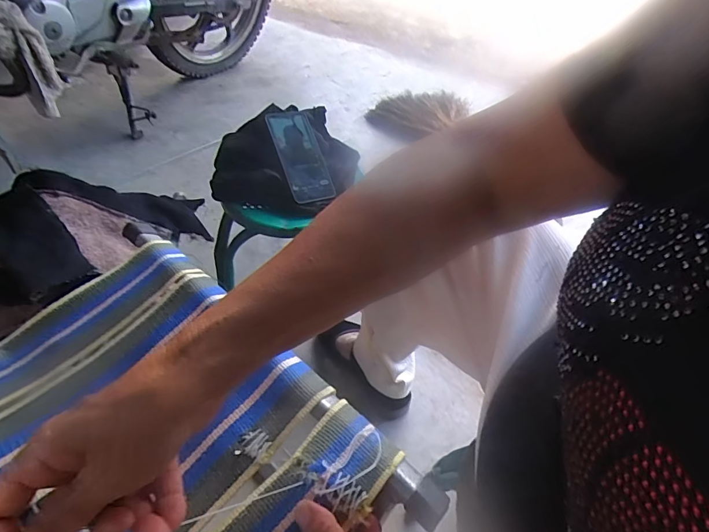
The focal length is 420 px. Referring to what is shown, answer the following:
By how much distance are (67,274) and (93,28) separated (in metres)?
0.932

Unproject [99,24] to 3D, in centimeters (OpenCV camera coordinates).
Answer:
(-65.8, -62.4, 109.0)

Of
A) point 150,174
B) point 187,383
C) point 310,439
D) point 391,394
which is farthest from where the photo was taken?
point 150,174

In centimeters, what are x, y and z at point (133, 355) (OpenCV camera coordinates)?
(-17.8, 7.2, 33.9)

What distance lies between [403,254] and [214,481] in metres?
0.194

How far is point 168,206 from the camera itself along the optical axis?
64.4cm

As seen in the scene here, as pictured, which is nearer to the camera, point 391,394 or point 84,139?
point 391,394

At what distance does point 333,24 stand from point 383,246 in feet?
8.042

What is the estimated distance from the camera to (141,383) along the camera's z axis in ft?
0.656

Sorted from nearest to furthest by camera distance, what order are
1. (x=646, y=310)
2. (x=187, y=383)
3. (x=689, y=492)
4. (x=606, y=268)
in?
1. (x=689, y=492)
2. (x=646, y=310)
3. (x=606, y=268)
4. (x=187, y=383)

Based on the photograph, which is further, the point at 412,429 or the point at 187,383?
the point at 412,429

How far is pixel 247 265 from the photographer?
973 millimetres

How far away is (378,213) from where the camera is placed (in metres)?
0.249

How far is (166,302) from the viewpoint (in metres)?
0.364

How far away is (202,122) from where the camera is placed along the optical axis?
1.362 m

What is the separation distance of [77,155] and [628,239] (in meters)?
1.320

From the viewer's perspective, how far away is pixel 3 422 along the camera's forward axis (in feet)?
0.991

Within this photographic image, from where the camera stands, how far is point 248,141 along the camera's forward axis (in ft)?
2.299

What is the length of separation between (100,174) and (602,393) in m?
1.273

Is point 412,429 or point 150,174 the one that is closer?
point 412,429

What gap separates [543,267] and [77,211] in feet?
1.865

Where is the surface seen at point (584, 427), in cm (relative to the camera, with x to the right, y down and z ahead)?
(8.9, 6.3, 16.4)

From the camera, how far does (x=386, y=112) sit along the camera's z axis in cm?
139.9
